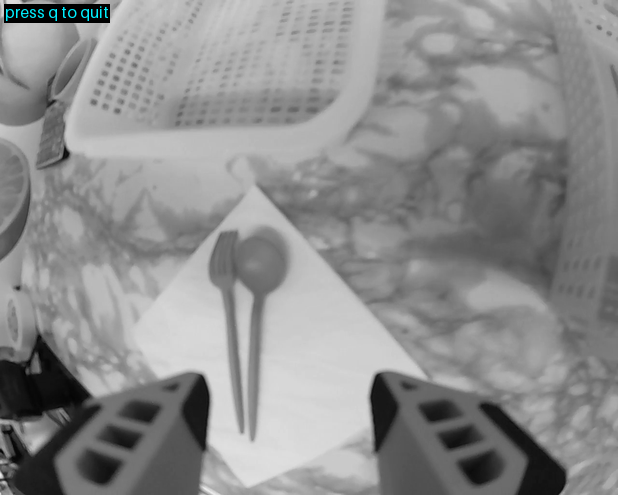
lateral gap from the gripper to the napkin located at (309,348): right by 0.5 in
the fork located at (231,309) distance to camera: 9.8 in
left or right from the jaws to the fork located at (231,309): left
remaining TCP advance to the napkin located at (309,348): 4.2 in
